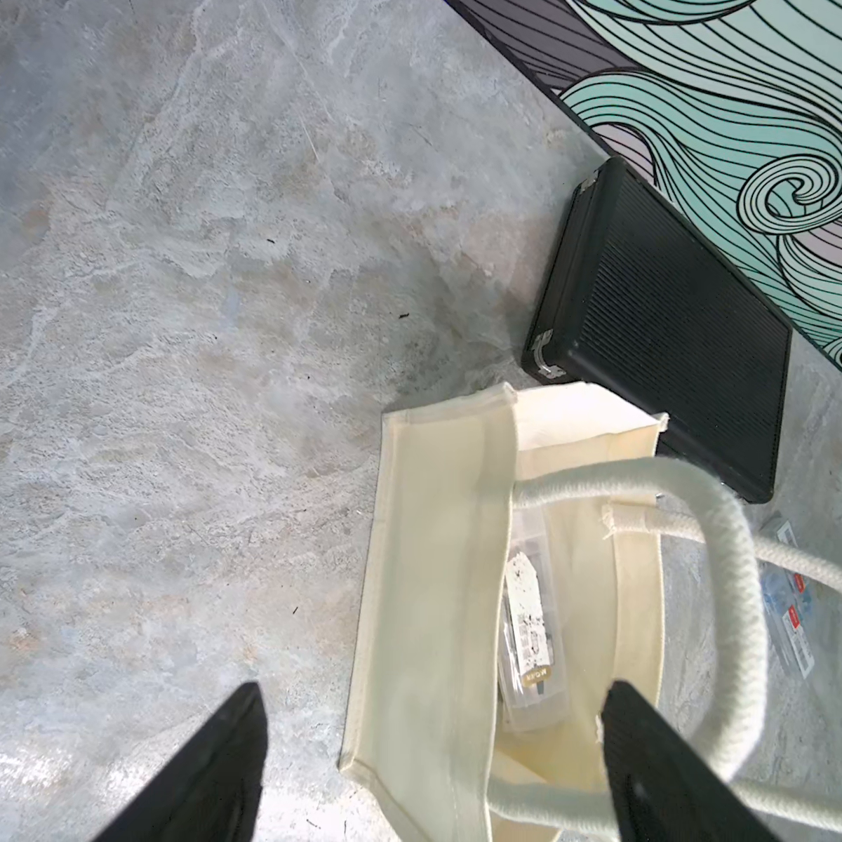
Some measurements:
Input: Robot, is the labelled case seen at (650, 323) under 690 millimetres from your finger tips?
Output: yes
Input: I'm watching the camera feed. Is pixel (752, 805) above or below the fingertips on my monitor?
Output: below
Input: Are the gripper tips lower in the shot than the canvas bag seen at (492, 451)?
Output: yes
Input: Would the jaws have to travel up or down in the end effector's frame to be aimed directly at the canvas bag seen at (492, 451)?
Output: down
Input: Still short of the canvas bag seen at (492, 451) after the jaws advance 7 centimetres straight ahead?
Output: yes
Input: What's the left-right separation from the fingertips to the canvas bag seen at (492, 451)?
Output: 3.0 centimetres to the right
